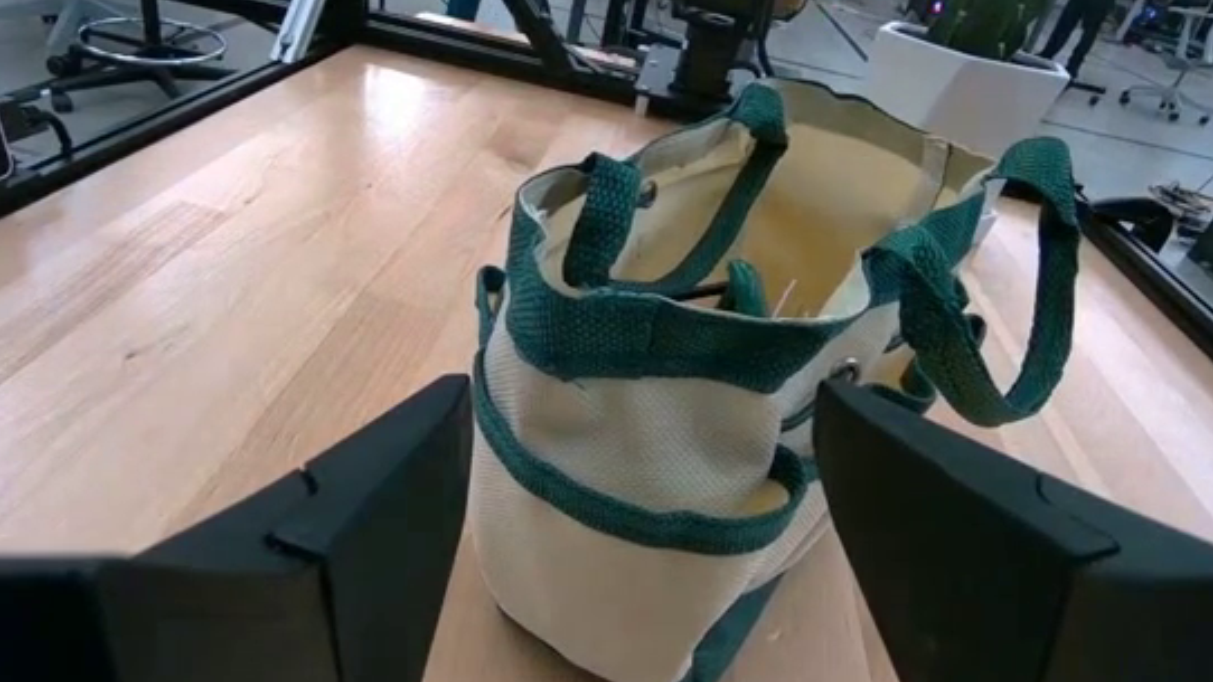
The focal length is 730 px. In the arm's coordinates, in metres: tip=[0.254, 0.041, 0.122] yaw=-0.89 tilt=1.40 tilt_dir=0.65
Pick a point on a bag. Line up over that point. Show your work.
Bag: pixel (647, 537)
Where the gripper would land: below the image
Offset right in the image ≈ 0.012 m
Offset up in the image ≈ 0.019 m
Image right, in the arm's axes = (cos(yaw), sin(yaw)) = (cos(-0.89), sin(-0.89)) = (0.629, -0.777)
Image up, in the arm's axes = (-sin(yaw), cos(yaw)) = (0.777, 0.629)
Move = offset right × image right + offset up × image up = 0.012 × (0.629, -0.777) + 0.019 × (0.777, 0.629) = (0.022, 0.003) m
Target = tip + move = (0.254, 0.041) + (0.022, 0.003) = (0.276, 0.044) m
Distance to move = √(0.022² + 0.003²) = 0.022 m
Lined up to begin with (within 0.02 m)? 0.022 ≥ 0.02, so no
